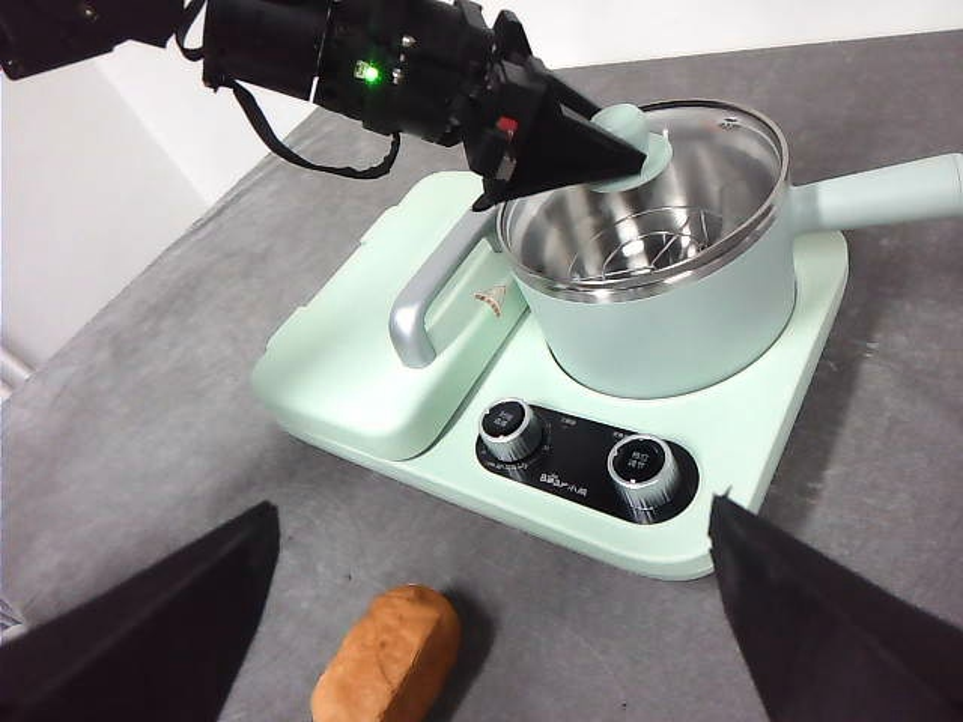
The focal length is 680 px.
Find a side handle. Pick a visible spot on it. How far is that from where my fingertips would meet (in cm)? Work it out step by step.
Where the fingertips would meet: at (499, 521), depth ≈ 12.3 cm
Side handle: at (407, 324), depth ≈ 41.2 cm
Ahead = object depth − fingertip depth = 41.2 − 12.3 = 28.9 cm
Right of the fingertips ≈ -5.4 cm
Down from the fingertips ≈ -5.1 cm
Straight-line distance = √(ahead² + right² + down²) = √(28.9² + (-5.4)² + (-5.1)²) = 29.8 cm
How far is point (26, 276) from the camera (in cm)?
131.7
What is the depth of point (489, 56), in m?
0.313
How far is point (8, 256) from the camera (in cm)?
128.6
